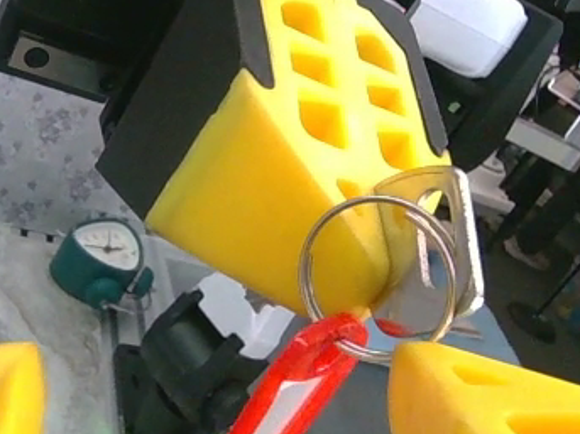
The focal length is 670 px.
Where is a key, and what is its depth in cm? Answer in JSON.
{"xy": [455, 228], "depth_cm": 9.2}
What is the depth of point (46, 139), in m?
0.752
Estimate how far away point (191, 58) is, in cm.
12.2
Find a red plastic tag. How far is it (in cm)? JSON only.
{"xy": [271, 428], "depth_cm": 10.3}
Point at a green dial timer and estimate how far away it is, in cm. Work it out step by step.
Location: (103, 260)
Edges: (53, 279), (143, 249)
Size in pixels = sqrt((143 - 53)^2 + (279 - 249)^2) = 95 px
Actual size: about 9.6 cm
Depth = focal length * actual size / size in pixels = 670 * 9.6 / 95 = 67.7 cm
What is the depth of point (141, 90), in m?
0.138
